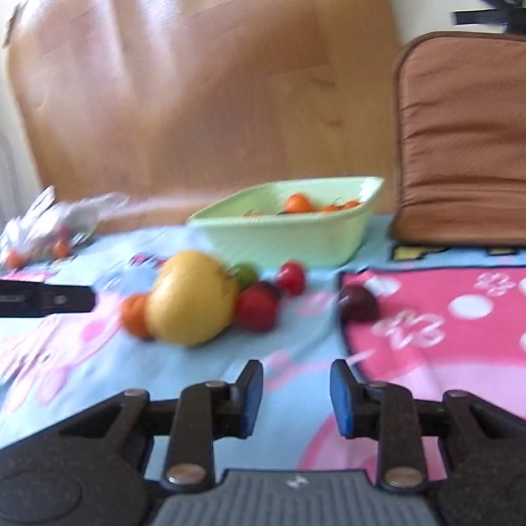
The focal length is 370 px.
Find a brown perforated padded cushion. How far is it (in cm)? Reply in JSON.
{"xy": [524, 144], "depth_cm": 36.8}
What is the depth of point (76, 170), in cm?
62.9
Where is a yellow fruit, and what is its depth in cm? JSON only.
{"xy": [192, 297], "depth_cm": 21.8}
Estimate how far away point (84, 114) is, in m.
0.554
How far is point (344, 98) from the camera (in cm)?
43.3
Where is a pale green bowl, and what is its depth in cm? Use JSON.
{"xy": [318, 240], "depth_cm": 30.3}
